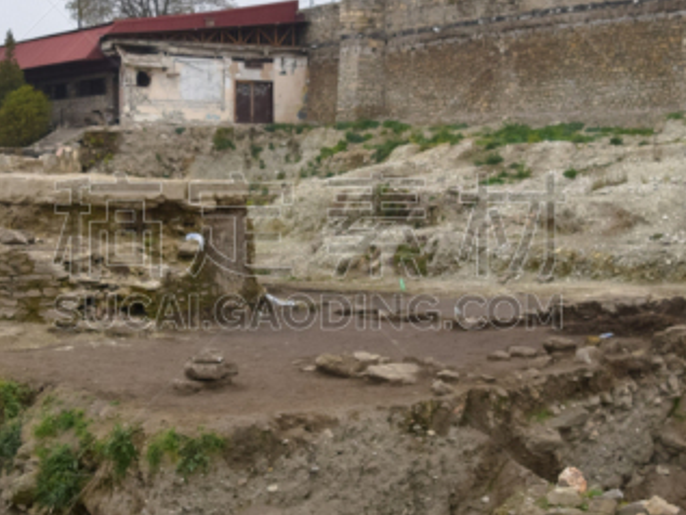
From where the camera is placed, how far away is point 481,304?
12.7 m

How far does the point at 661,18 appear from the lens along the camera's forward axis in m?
25.1

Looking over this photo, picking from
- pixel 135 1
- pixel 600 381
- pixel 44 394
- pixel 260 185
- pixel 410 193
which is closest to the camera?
pixel 44 394

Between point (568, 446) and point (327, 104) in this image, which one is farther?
point (327, 104)

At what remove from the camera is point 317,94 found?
104 ft

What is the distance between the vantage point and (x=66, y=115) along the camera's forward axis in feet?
109

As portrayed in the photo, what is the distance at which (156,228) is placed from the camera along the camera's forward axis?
1077 cm

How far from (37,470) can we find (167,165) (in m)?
22.9

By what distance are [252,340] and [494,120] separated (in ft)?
63.3

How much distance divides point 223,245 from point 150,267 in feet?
4.34

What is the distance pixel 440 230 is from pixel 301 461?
1263 cm

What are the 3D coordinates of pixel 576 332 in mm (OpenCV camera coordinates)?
(2342, 749, 10550)

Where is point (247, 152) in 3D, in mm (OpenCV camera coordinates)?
(-2702, -2967, 29279)

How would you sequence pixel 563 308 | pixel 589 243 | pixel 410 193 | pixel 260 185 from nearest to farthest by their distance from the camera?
pixel 563 308 < pixel 589 243 < pixel 410 193 < pixel 260 185

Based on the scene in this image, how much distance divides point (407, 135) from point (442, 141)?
75.2 inches

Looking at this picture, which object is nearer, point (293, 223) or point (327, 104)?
point (293, 223)

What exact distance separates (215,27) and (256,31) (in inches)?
51.6

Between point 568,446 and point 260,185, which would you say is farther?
point 260,185

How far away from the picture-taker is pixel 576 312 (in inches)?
450

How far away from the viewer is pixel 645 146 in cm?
2118

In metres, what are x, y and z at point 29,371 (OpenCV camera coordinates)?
(-2.20, 0.79, 7.21)

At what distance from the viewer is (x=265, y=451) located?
19.5 feet

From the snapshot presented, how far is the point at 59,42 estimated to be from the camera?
112 feet
